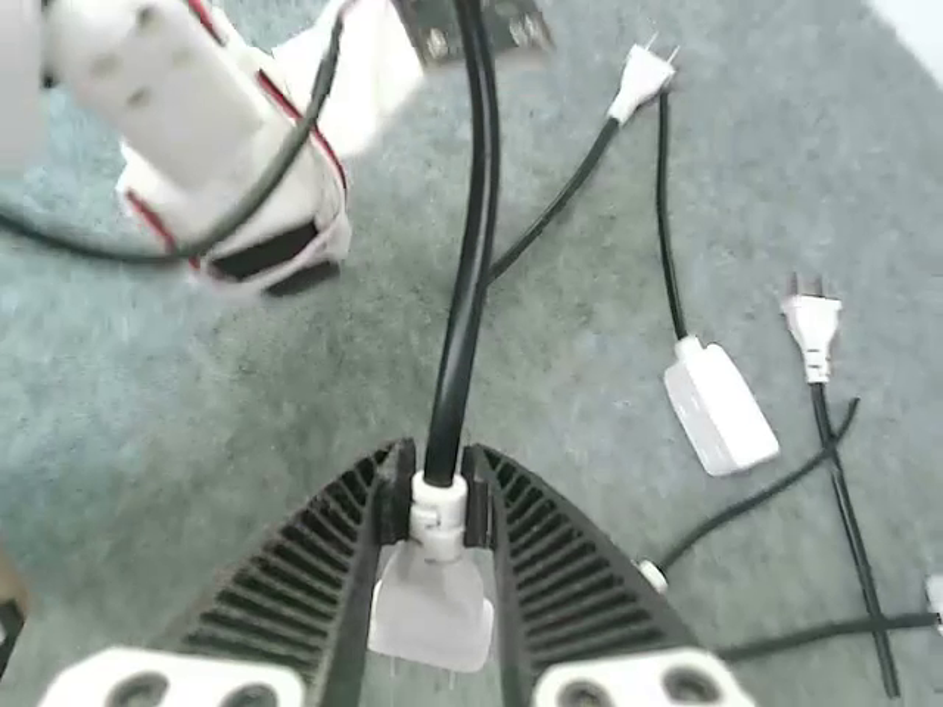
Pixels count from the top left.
how long the white plug at column 715, row 405 in real life
Answer in millimeters. Roughly is fine. Number only.

59

How wide does the hand have to open to take the white plug at column 715, row 405 (millimeters)? Roughly is fine. Number only.

31

